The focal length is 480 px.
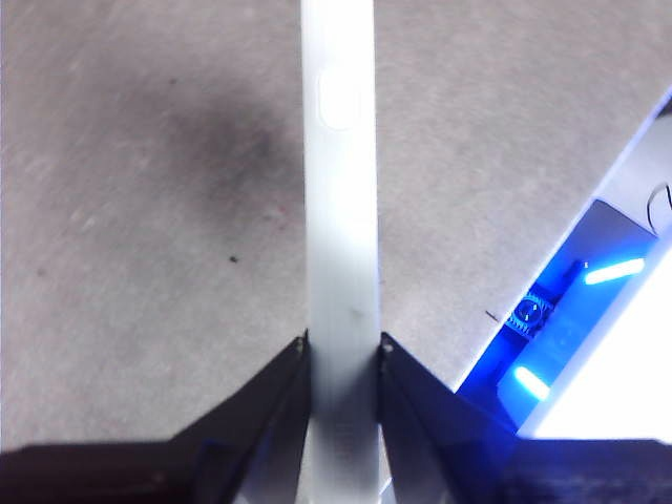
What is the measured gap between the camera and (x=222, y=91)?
0.305 meters

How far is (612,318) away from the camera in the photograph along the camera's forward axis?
0.910 ft

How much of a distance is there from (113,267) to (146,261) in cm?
2.1

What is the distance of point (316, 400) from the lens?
11.5 cm

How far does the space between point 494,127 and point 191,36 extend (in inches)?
7.91

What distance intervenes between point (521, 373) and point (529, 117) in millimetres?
613

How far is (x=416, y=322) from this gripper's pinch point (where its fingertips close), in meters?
0.168

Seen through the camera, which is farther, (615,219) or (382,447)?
(615,219)

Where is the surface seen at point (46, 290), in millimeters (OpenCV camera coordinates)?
(-189, 24, 305)

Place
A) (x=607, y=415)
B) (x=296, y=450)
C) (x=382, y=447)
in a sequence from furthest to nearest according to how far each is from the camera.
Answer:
(x=607, y=415) → (x=382, y=447) → (x=296, y=450)

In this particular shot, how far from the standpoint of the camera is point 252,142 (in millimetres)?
301

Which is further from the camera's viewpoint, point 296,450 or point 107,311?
point 107,311

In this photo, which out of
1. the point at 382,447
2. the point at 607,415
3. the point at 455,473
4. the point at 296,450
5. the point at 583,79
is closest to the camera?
the point at 455,473

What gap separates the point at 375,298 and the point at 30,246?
28.5 cm

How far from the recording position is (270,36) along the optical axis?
30.5 cm

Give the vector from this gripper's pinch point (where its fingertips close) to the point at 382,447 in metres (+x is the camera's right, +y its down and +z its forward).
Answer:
(0.015, 0.052, 0.077)

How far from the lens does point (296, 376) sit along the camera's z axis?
0.346 ft

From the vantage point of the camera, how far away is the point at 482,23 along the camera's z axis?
29.6cm

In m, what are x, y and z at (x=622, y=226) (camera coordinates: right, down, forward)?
(0.524, -0.050, 0.904)

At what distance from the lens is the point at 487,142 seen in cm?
29.0

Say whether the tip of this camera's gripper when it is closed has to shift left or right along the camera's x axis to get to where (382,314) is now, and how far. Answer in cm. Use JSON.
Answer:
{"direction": "right", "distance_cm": 2.2}

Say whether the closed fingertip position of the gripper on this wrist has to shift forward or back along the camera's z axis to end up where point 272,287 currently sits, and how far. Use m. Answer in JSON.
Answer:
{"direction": "forward", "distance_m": 0.170}

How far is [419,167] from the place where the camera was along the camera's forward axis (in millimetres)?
292

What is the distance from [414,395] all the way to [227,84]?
0.873ft

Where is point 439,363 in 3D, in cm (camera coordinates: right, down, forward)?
(5.6, 6.6, 28.2)

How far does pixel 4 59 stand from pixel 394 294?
0.304m
